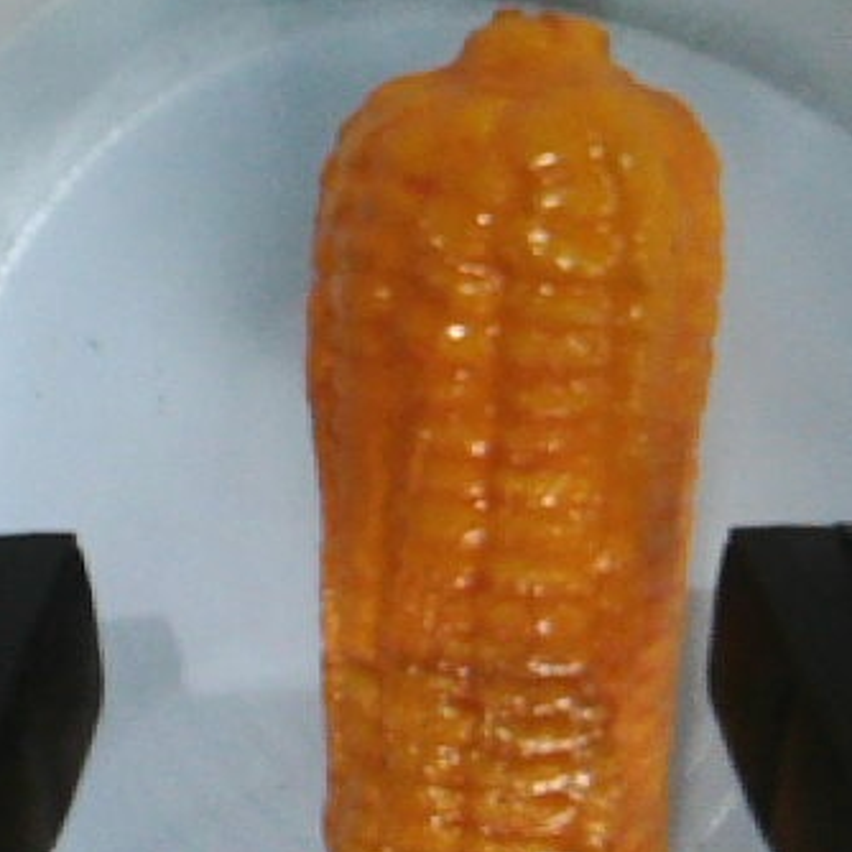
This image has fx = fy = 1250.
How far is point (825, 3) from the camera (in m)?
0.148
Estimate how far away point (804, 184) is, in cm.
15.3
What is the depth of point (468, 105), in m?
0.122
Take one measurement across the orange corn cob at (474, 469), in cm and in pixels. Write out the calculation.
Actual span ≈ 4.0 cm
Opposite edges: (320, 469), (695, 469)
Span in the image = 695 − 320 = 375 px
